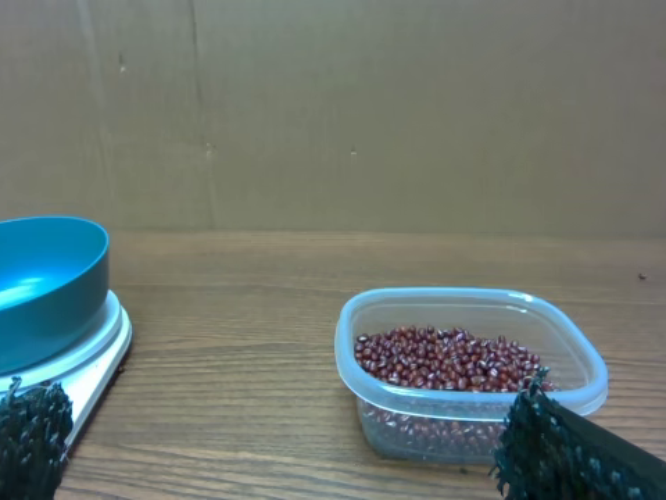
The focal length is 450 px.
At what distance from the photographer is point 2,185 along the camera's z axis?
1.979ft

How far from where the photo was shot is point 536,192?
61.5 cm

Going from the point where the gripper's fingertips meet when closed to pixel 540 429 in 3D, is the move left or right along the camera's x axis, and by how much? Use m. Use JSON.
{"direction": "right", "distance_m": 0.047}

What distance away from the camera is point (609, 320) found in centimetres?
45.3

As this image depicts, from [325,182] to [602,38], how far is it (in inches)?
14.00

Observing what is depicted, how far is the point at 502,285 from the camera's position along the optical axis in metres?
0.508

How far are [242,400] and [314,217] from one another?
33.1 centimetres

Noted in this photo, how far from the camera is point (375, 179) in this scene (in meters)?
0.604

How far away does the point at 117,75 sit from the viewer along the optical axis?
1.774ft

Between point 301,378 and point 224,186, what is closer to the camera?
point 301,378

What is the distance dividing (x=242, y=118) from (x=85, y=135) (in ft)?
0.707

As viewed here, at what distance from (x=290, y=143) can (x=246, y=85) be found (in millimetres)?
90

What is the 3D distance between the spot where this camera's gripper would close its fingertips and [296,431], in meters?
0.243

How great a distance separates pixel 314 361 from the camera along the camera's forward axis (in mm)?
385

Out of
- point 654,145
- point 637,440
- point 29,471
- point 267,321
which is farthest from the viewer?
point 654,145

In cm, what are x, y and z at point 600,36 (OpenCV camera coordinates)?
(30.0, -24.1, 53.3)

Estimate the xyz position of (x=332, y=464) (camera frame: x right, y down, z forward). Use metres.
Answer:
(-0.001, 0.140, 0.295)

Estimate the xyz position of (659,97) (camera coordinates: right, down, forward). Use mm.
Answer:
(384, -180, 565)

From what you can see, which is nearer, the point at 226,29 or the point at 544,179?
the point at 226,29

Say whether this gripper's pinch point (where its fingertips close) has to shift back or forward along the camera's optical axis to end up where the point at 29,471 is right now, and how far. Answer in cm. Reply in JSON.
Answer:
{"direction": "back", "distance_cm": 1.7}

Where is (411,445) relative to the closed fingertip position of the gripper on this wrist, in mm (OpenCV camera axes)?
(56, 84, 185)

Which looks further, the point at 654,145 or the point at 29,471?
the point at 654,145

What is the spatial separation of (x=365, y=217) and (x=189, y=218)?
248 millimetres

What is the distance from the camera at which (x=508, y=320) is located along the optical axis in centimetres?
35.1

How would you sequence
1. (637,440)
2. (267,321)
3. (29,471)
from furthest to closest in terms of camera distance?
(267,321) > (637,440) > (29,471)

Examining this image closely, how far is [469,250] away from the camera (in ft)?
1.924

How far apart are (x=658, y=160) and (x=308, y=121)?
44.0 cm
